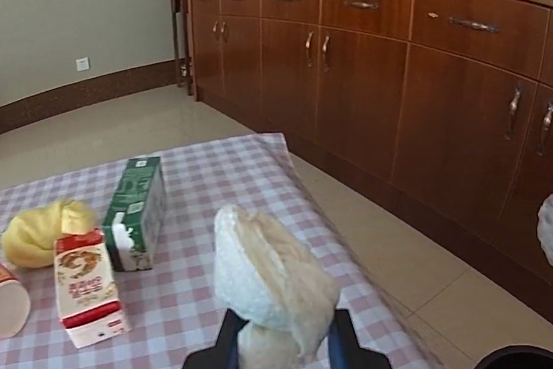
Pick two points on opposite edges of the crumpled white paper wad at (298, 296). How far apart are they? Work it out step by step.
Physical size ≈ 3.3 cm
Endpoints: (233, 311), (338, 287)
Apparent size = √((338 - 233)² + (311 - 287)²) = 108 px
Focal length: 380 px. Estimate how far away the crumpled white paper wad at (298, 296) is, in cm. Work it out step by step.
Depth = focal length · physical size / apparent size = 380 · 3.3 / 108 = 11.6 cm
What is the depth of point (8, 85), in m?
1.894
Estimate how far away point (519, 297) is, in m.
0.882
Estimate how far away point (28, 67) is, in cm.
192.0
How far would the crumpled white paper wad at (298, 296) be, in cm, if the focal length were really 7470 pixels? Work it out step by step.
Depth = focal length · physical size / apparent size = 7470 · 3.3 / 108 = 228.2 cm
